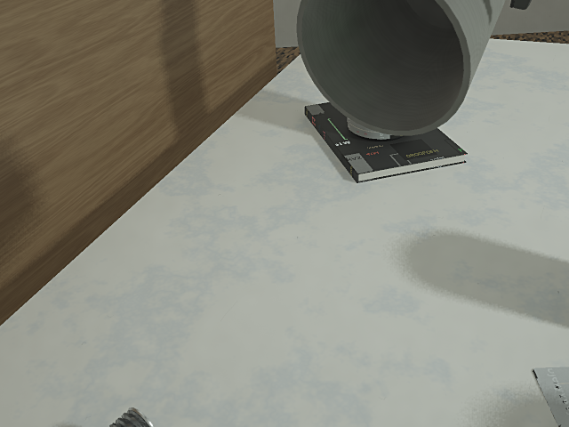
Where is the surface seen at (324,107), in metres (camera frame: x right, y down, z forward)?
(0.051, -0.133, 0.713)

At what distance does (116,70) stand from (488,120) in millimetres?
450

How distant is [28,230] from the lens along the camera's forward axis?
1.945ft

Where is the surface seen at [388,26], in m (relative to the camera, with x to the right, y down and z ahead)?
(0.057, -0.103, 0.314)

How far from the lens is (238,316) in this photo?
430 mm

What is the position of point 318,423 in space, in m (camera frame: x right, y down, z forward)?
(0.021, 0.129, 0.350)

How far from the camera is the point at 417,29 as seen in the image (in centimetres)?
31.9

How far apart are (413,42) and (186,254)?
0.27 metres

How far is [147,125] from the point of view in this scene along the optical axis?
2.477ft

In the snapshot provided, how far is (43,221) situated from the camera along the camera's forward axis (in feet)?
2.00

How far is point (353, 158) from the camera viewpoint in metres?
0.60

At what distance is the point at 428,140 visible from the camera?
0.63 m

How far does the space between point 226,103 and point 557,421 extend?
28.78 inches

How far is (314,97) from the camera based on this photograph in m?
0.77

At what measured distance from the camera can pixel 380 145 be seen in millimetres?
622
